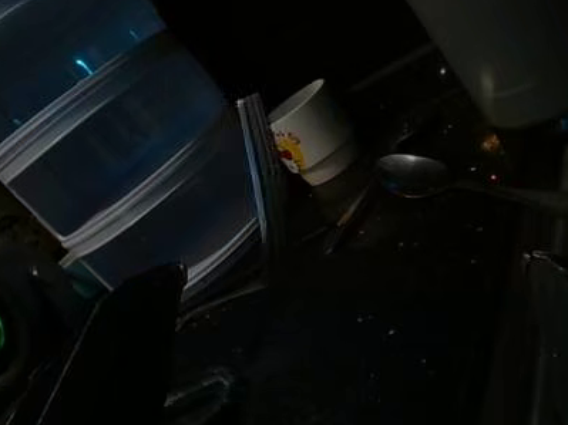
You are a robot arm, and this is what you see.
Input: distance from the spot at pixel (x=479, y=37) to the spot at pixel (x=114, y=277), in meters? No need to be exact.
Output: 0.42 meters
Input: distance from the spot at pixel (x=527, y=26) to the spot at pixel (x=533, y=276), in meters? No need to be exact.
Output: 0.29 meters
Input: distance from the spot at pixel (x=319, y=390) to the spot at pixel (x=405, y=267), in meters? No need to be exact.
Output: 0.09 meters
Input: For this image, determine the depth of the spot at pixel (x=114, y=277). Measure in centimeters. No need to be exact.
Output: 59 centimeters
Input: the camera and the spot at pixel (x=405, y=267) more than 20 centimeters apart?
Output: Yes
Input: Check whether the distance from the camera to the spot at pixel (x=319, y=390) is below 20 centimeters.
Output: No
